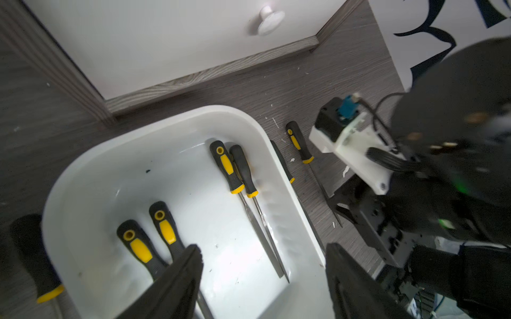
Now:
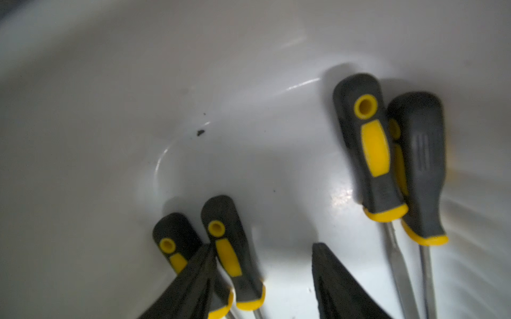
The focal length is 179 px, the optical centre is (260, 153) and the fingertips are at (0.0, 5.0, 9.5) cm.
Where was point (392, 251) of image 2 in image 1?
[246, 207]
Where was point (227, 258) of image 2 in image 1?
[166, 231]
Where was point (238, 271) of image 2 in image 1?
[174, 238]
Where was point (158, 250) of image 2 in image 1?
[120, 241]
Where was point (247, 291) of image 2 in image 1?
[178, 249]
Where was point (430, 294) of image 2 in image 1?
[264, 222]
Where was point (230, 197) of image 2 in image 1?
[163, 201]
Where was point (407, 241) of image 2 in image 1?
[248, 199]
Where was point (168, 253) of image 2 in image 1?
[129, 240]
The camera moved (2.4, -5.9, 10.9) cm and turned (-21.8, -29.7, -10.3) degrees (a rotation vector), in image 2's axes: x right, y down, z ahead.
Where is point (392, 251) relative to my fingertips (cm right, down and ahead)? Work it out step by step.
Same point in image 1: (246, 207)
Lens distortion: small
Without the rotation = (246, 207) rotated by (21.8, 29.7, 10.3) degrees = (340, 143)
Shift in y = 143 − 251 = -108 px
Pixels from centre = 143 − 153 = -10 px
Depth = (focal length × move down − pixels from centre × move ahead) ÷ shift = (179 × (-5.9) − (-10) × 10.9) ÷ (-108) = (-1056.1 − (-109)) ÷ (-108) = -947.1 ÷ (-108) = 8.8 cm
Right of the camera ≈ 6.6 cm
Down from the camera ≈ 4.5 cm
From the fingertips = (right, down, depth) − fingertips = (6.6, 4.5, 8.8) − (0.0, 5.0, 9.5) = (6.6, -0.5, -0.7) cm
Between the fingers? no
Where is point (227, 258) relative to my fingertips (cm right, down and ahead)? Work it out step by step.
Same point in image 1: (166, 231)
Lens distortion: small
Without the rotation = (166, 231) rotated by (21.8, 29.7, 10.3) degrees = (265, 146)
Shift in y = 146 − 258 = -112 px
Pixels from centre = 146 − 153 = -7 px
Depth = (focal length × move down − pixels from centre × move ahead) ÷ shift = (179 × (-5.9) − (-7) × 10.9) ÷ (-112) = (-1056.1 − (-76.3)) ÷ (-112) = -979.8 ÷ (-112) = 8.7 cm
Right of the camera ≈ -1.6 cm
Down from the camera ≈ 4.8 cm
From the fingertips = (right, down, depth) − fingertips = (-1.6, 4.8, 8.7) − (0.0, 5.0, 9.5) = (-1.6, -0.2, -0.8) cm
Between the fingers? yes
